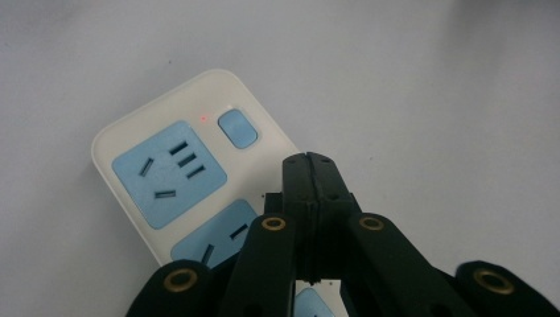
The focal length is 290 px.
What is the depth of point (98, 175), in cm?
13.9
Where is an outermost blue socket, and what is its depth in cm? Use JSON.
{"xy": [169, 172], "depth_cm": 11.5}
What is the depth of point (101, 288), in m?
0.124
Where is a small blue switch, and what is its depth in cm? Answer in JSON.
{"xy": [238, 128], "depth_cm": 12.5}
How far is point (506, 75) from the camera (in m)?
0.194
